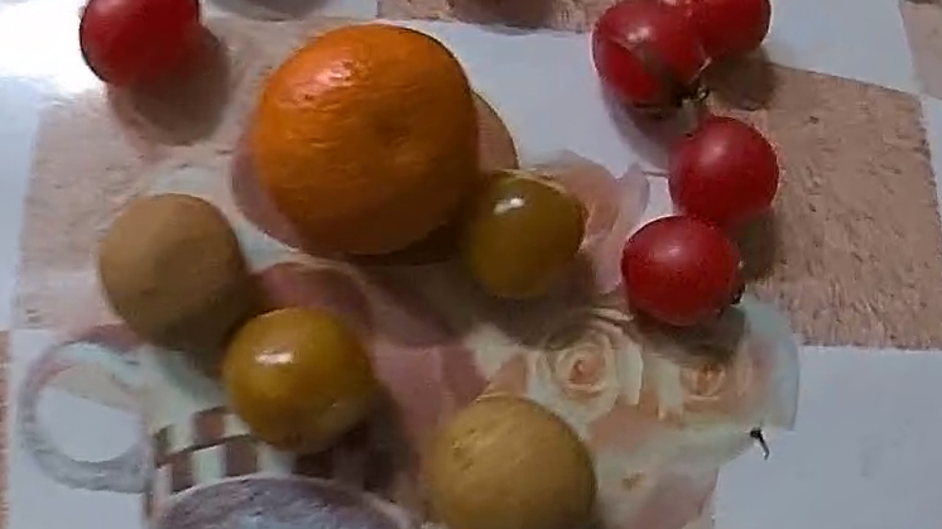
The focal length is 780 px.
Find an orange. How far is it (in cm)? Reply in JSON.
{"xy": [365, 148], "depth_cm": 10.9}
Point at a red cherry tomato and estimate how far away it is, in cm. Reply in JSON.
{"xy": [681, 268], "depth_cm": 12.8}
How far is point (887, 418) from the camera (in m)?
0.145
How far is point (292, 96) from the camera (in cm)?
10.9
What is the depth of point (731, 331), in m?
0.143
